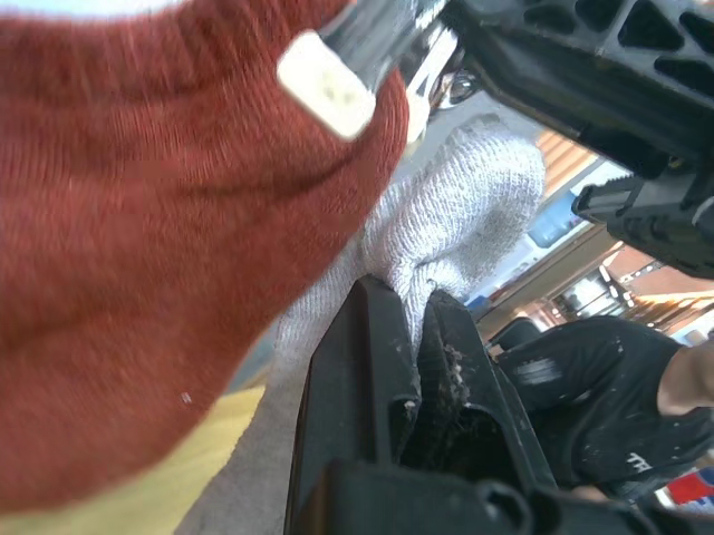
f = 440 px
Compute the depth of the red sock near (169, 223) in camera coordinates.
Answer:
about 86 mm
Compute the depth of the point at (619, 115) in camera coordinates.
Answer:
about 90 mm
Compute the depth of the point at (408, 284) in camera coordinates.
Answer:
about 82 mm
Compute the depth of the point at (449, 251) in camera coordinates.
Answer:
about 90 mm
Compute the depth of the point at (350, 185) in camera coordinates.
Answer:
about 92 mm
